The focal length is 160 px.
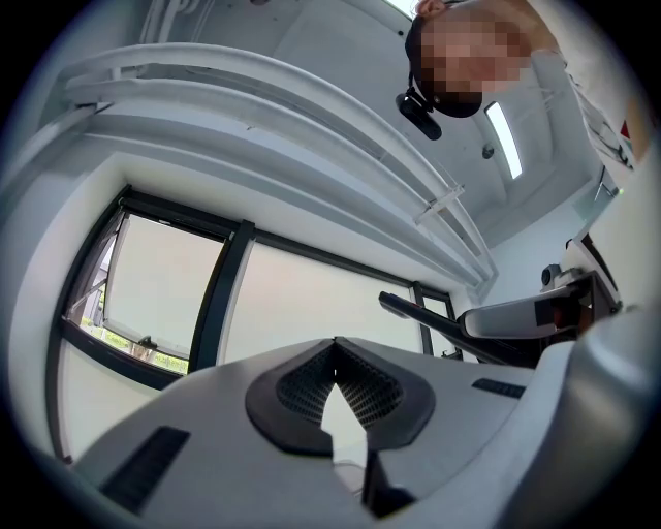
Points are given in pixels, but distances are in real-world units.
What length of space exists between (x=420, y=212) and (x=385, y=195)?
1.051 ft

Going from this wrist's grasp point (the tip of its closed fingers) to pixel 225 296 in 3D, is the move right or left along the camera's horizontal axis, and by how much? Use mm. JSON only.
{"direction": "left", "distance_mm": 489}

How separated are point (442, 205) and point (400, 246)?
1.428 ft

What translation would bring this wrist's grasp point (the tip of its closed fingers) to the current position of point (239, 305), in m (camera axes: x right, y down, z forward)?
(-0.475, 0.157, 0.596)

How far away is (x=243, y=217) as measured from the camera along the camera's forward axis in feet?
2.66

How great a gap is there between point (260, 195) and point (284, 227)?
248 mm

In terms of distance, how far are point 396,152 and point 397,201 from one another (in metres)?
0.34

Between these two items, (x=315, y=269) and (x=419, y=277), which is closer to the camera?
(x=315, y=269)

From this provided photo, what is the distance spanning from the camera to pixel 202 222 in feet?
2.33

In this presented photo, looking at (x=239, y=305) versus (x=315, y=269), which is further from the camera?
(x=315, y=269)

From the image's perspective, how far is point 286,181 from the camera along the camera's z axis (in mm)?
813

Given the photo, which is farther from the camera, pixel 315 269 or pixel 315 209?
pixel 315 269

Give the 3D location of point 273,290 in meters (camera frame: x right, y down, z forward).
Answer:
(-0.328, 0.152, 0.835)

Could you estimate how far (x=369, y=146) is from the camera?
1.63 meters

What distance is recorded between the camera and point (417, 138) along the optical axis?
1505 mm

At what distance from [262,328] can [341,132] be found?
2.01 metres

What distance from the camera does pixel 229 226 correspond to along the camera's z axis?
2.601 feet

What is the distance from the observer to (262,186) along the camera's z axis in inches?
27.59

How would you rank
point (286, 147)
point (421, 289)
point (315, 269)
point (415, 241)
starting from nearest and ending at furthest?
point (286, 147) → point (315, 269) → point (415, 241) → point (421, 289)

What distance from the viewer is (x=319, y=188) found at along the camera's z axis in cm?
91.1

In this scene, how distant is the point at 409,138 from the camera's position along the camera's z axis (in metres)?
1.52

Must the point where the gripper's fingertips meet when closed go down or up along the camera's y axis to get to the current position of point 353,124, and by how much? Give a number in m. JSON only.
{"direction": "up", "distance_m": 0.693}

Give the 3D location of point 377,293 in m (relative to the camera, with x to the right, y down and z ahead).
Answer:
(0.381, 0.253, 1.259)

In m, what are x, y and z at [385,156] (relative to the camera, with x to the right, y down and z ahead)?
(0.637, -1.269, 1.578)

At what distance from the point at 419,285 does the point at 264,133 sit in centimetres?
180.2

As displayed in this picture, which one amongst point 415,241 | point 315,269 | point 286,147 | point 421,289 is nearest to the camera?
point 286,147

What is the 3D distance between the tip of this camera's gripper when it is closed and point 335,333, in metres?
0.88
